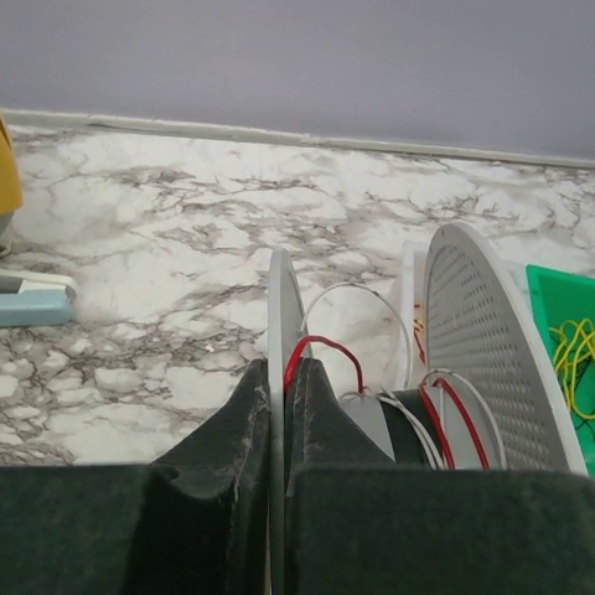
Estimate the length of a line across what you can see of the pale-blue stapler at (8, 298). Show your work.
True span: about 5.0 cm
Edge pixels: (8, 270), (8, 326)
Apparent span = 326 - 270 = 56 px
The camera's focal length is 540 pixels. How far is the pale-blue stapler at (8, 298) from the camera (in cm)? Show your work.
Distance from the camera = focal length * true span / apparent span = 540 * 5.0 / 56 = 48.2 cm
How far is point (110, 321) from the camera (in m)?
0.492
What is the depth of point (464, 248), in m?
0.186
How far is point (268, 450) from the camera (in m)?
0.084
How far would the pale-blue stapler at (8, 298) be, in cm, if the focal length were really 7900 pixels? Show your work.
Distance from the camera = focal length * true span / apparent span = 7900 * 5.0 / 56 = 705.4 cm
